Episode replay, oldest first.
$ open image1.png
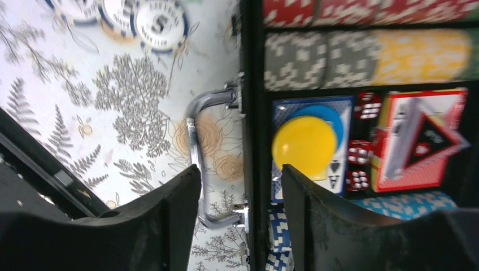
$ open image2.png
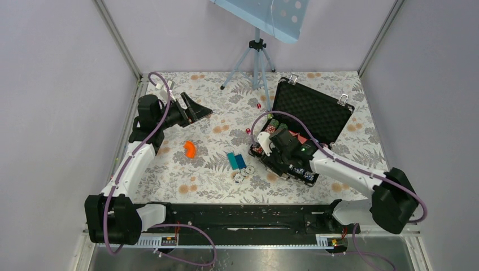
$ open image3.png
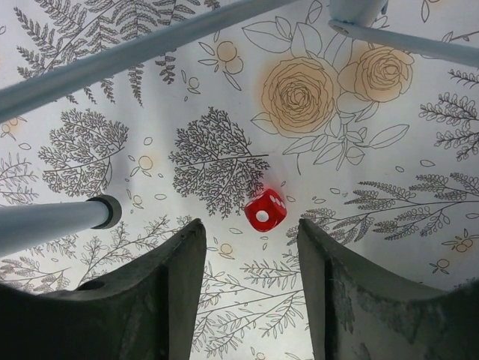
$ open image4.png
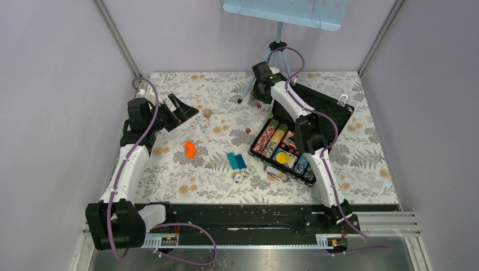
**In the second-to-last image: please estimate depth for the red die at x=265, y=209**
0.170 m

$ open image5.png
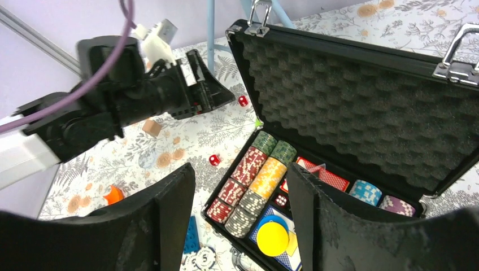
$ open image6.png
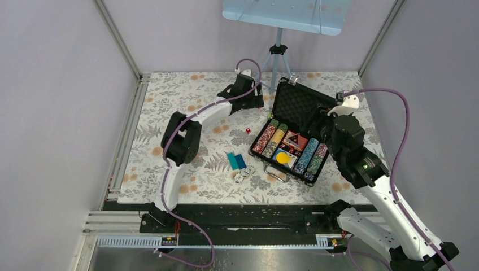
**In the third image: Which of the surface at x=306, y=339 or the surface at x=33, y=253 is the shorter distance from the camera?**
The surface at x=306, y=339

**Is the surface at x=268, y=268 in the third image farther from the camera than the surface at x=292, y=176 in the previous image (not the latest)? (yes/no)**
Yes

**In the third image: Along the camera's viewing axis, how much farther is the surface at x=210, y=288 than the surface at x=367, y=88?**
0.058 m

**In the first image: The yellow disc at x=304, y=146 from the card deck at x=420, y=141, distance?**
0.103 m

